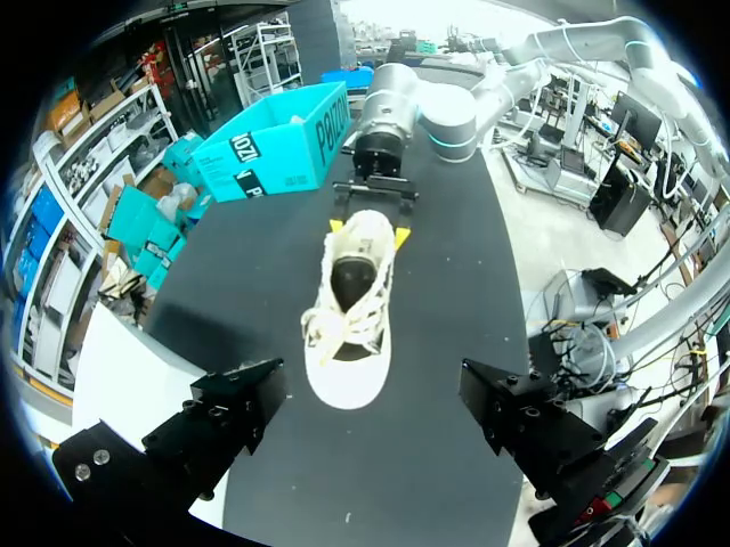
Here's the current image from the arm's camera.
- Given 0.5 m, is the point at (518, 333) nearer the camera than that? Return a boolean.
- true
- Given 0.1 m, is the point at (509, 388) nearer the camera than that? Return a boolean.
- true
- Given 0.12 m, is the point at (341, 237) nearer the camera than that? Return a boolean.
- false
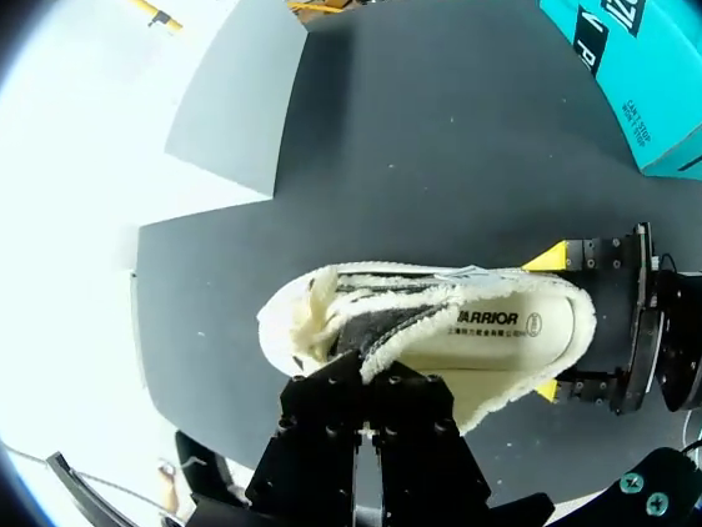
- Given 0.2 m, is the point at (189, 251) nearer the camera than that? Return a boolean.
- false
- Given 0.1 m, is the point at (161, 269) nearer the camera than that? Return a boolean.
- false
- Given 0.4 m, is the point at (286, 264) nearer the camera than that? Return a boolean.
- true
